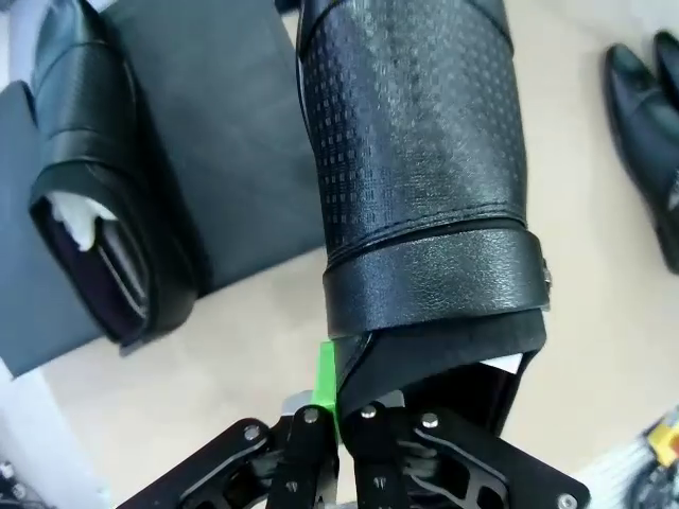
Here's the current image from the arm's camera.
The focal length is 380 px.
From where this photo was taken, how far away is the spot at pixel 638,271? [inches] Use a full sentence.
In camera coordinates, the spot at pixel 638,271 has a depth of 13.3 inches.

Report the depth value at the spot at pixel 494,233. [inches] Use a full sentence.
From the lens, the spot at pixel 494,233 is about 3.8 inches away.

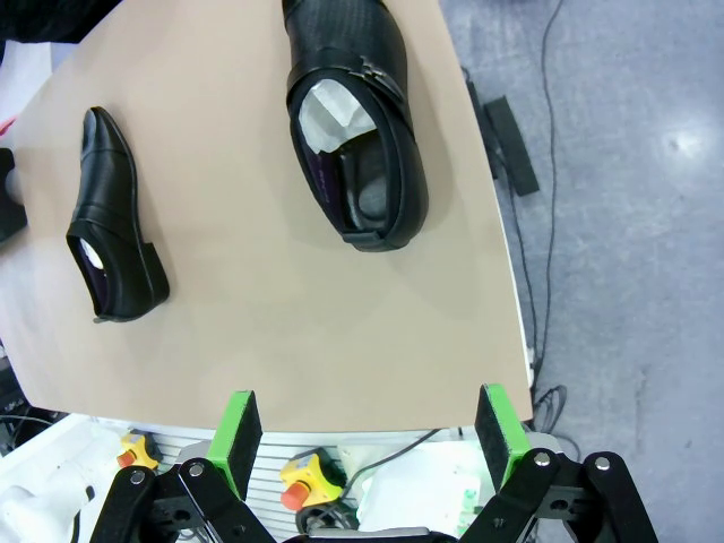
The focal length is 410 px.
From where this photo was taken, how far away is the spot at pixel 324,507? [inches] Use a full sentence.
In camera coordinates, the spot at pixel 324,507 has a depth of 23.8 inches.

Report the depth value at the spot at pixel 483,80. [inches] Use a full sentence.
From the lens, the spot at pixel 483,80 is about 42.3 inches away.

